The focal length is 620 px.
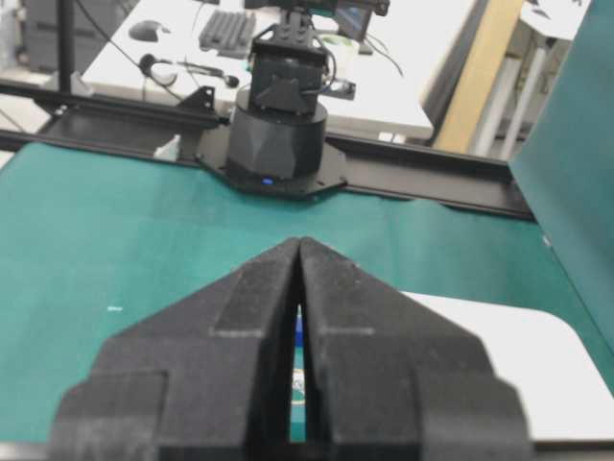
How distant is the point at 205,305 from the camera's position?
0.348 ft

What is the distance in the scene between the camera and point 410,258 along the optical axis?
71.4cm

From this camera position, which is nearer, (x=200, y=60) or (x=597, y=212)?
(x=597, y=212)

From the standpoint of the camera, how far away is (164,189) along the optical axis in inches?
29.54

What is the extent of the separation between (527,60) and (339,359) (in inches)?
102.43

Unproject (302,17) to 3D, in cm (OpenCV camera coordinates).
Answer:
(0.0, -25.0, 70.7)

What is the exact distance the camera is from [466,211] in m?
0.844

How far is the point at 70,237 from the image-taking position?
2.079ft

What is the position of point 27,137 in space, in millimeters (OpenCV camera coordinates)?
(-354, -129, 798)

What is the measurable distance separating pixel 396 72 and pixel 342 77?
0.567 feet

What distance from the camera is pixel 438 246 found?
29.60 inches

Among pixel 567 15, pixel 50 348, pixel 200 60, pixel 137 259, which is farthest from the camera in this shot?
pixel 567 15

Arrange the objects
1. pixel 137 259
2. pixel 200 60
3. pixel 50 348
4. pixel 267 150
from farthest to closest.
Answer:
pixel 200 60, pixel 267 150, pixel 137 259, pixel 50 348

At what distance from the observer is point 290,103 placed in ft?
2.449

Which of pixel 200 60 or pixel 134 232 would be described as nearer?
pixel 134 232

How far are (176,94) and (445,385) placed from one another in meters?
1.014

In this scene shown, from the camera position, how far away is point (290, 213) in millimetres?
754

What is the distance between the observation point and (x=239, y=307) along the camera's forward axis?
10.1 centimetres

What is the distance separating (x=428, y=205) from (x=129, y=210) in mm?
387

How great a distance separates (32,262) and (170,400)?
0.564 metres

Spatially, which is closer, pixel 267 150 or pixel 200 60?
pixel 267 150

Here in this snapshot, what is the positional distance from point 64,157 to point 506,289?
0.552 meters

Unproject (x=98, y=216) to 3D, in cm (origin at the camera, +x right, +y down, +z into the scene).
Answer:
(-22.2, -2.4, 67.5)
